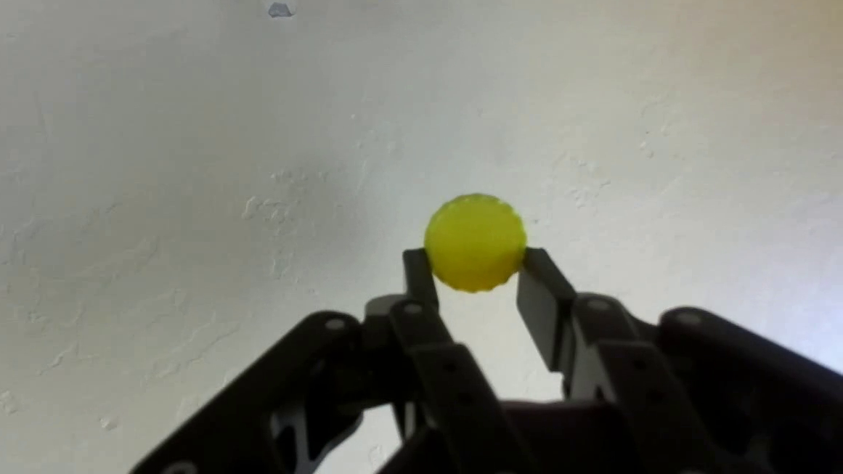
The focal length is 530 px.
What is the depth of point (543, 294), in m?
0.14
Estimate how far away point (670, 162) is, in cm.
36.8
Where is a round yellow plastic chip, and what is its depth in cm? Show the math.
Location: (473, 237)
Edges: (460, 197), (492, 288)
Apparent size = √((492 - 460)² + (288 - 197)²) = 96 px
Actual size ≈ 3.0 cm
Depth = focal length × actual size / apparent size = 530 × 3.0 / 96 = 16.6 cm
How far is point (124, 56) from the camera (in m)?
0.28
